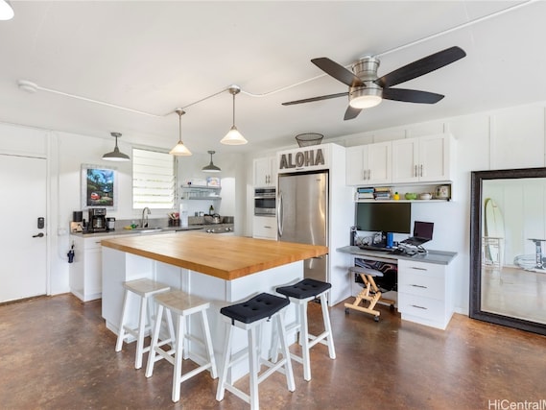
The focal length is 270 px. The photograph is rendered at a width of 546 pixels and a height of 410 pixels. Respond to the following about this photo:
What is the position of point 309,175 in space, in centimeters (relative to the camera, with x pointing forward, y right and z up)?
(390, 51, 42)

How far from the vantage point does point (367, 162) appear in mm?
3846

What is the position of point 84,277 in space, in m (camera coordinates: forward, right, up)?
(3.71, -2.64, -1.02)

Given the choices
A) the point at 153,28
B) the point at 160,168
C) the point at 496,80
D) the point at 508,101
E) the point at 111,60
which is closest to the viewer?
the point at 153,28

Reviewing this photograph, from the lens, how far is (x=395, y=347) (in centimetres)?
272

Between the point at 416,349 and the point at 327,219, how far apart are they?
173 centimetres

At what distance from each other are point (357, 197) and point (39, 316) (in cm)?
448

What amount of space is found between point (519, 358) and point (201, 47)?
3758 millimetres

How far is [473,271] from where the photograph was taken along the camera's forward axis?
346cm

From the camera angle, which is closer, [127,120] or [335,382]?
[335,382]

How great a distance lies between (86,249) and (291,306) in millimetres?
3047

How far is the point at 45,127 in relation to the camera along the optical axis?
12.5ft

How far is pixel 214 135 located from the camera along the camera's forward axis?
14.4ft

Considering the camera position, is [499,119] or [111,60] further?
[499,119]

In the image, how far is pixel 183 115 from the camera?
3388 millimetres

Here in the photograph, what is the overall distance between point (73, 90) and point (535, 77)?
4250 millimetres

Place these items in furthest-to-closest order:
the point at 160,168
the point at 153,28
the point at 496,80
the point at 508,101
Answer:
the point at 160,168, the point at 508,101, the point at 496,80, the point at 153,28

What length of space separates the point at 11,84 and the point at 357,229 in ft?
14.3

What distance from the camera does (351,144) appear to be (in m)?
4.42

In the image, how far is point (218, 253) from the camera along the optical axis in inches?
84.8

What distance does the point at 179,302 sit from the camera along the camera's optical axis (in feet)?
6.60

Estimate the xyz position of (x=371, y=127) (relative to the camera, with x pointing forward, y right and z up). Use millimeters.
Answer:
(4014, 1411, 1117)

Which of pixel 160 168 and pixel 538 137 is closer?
pixel 538 137
